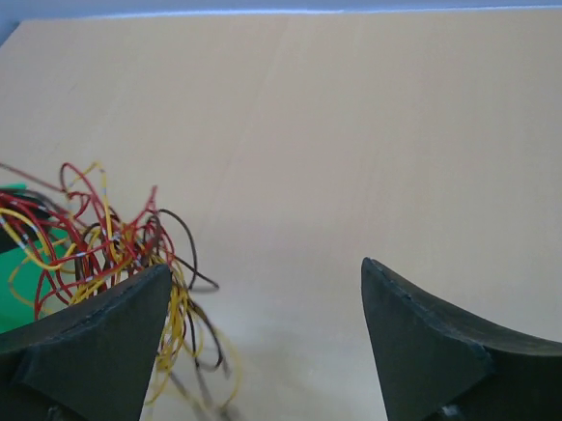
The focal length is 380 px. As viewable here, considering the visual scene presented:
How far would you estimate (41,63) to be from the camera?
0.604 m

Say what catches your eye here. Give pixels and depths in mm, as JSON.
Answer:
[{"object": "table", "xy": [353, 131], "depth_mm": 402}]

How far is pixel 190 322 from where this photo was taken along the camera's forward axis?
32.6 centimetres

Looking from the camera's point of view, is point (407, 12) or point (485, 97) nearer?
point (485, 97)

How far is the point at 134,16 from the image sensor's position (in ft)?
1.979

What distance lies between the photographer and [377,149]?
0.385m

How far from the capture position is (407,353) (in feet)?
0.319

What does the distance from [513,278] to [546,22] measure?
1.030ft

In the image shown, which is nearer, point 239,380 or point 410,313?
point 410,313

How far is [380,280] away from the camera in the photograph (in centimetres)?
12.3

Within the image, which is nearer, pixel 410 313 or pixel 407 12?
pixel 410 313

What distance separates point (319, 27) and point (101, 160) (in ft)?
1.064

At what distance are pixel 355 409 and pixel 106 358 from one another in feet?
0.749

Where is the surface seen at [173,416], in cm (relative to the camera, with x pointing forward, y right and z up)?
(29.1, -8.4, -16.1)

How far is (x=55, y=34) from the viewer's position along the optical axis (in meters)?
0.642

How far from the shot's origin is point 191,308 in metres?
0.333

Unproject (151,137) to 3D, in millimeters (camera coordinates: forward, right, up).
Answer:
(461, -157, 88)

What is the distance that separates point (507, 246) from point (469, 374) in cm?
28.6
